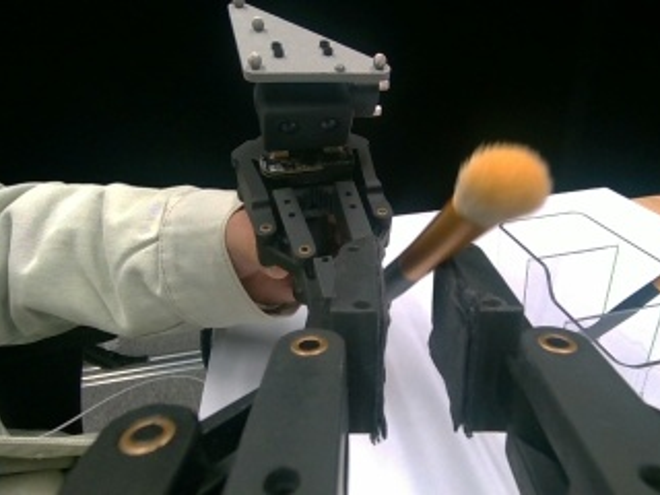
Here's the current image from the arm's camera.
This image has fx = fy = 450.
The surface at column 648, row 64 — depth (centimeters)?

It's about 109.5 centimeters away.

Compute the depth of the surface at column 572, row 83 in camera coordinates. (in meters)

Estimated at 1.079 meters.

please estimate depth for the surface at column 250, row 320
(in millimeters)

Close to 320 millimeters.

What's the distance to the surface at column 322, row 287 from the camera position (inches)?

I'd estimate 6.8 inches.

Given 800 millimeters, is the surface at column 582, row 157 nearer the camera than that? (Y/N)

N.

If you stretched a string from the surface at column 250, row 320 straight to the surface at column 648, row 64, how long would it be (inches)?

Best guess: 50.8 inches.

